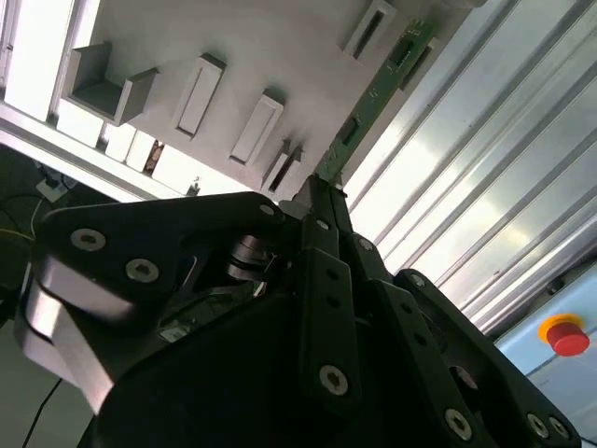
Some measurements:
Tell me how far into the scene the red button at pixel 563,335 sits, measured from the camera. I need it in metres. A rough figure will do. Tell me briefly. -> Close to 0.31 m.
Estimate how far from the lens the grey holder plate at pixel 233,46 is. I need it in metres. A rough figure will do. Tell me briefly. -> It's 0.25 m away.
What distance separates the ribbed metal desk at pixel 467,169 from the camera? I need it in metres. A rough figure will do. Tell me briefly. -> Approximately 0.29 m.
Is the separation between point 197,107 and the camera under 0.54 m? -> Yep
